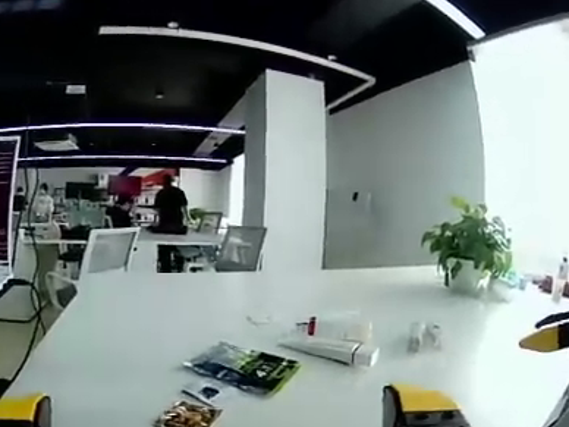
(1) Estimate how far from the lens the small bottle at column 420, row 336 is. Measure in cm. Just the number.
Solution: 54.2
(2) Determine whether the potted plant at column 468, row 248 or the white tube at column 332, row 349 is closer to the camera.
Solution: white tube
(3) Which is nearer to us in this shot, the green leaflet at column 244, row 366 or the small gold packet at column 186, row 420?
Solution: small gold packet
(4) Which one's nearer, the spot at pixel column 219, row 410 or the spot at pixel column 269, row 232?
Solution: spot at pixel column 219, row 410
